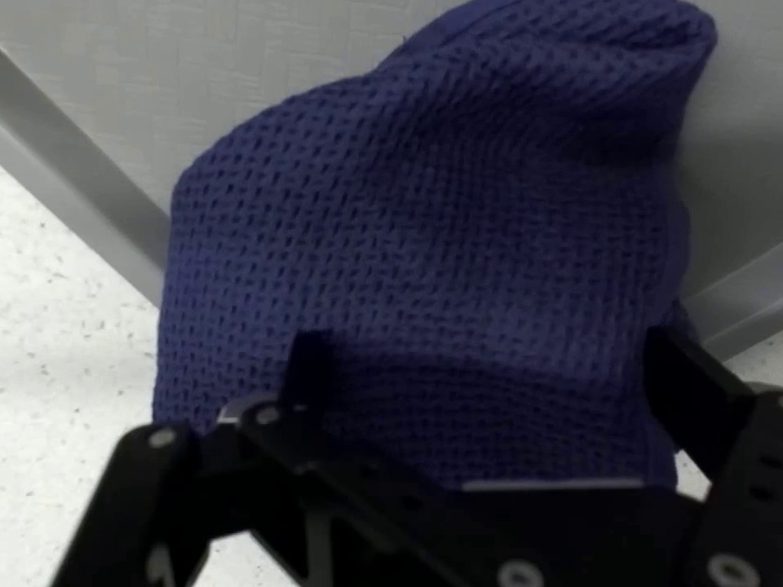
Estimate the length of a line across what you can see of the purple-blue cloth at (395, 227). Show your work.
Physical size ≈ 13.7 cm
Opposite edges: (172, 207), (687, 254)
Size in the image = √((687 - 172)² + (254 - 207)²) = 517 px
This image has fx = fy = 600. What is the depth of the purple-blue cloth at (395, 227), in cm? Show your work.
Depth = focal length × physical size / size in the image = 600 × 13.7 / 517 = 15.9 cm
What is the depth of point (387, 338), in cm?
15.1
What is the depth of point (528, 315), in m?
0.150
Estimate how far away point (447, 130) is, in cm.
14.8
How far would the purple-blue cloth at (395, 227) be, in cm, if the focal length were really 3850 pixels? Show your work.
Depth = focal length × physical size / size in the image = 3850 × 13.7 / 517 = 102.0 cm
